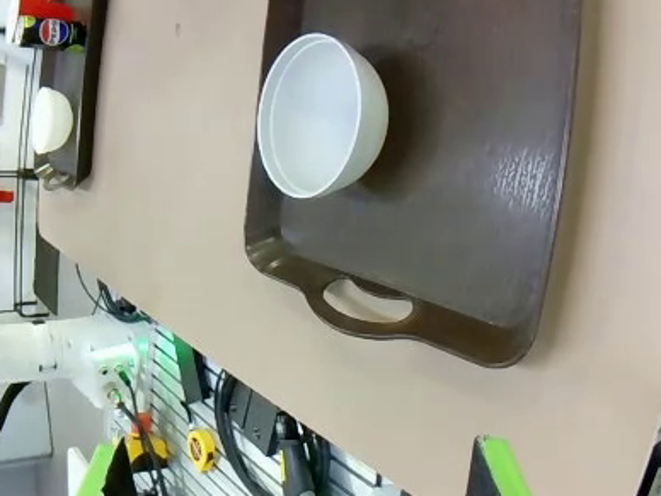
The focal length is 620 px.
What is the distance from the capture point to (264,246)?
20.73 inches

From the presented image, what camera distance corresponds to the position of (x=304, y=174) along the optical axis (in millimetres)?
448

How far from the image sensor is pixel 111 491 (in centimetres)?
11.2

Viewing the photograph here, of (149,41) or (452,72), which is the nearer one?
(452,72)

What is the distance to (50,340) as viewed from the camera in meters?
1.026

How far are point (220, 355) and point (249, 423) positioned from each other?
23.9 centimetres

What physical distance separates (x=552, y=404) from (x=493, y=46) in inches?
8.59

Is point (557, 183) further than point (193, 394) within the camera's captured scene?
No

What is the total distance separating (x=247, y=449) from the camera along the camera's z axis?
2.751ft

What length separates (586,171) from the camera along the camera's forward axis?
12.65 inches

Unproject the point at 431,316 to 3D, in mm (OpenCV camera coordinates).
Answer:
(66, 44, 396)

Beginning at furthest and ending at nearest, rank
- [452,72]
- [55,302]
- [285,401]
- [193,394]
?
[55,302]
[193,394]
[285,401]
[452,72]

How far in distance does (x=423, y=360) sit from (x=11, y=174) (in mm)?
4387

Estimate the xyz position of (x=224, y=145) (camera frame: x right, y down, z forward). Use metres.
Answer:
(-0.106, -0.103, 0.607)

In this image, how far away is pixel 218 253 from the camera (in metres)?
0.615

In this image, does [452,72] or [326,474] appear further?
[326,474]

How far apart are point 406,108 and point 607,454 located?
0.847 ft

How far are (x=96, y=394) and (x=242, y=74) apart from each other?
2.524 feet

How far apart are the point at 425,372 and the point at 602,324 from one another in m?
0.136

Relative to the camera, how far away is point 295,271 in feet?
1.619

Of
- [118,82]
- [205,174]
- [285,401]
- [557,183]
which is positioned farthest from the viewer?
[118,82]

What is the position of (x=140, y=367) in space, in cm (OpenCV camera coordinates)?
(-35.1, 22.0, 109.0)

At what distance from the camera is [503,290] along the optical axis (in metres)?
0.362
